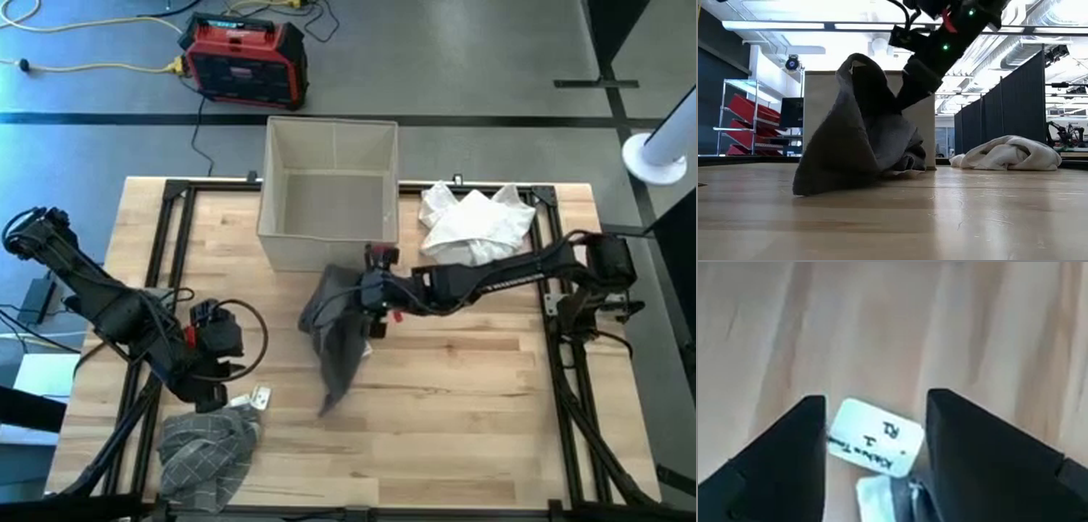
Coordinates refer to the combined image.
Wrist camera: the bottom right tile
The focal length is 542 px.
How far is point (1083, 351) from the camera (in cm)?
32.9
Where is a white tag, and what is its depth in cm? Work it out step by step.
Location: (875, 431)
Opposite edges: (863, 468), (885, 410)
Apparent size = √((885 − 863)² + (468 − 410)²) = 62 px
Physical size ≈ 3.4 cm
Distance = focal length × physical size ÷ apparent size = 542 × 3.4 ÷ 62 = 29.7 cm
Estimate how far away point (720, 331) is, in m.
0.32
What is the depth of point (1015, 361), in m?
0.33
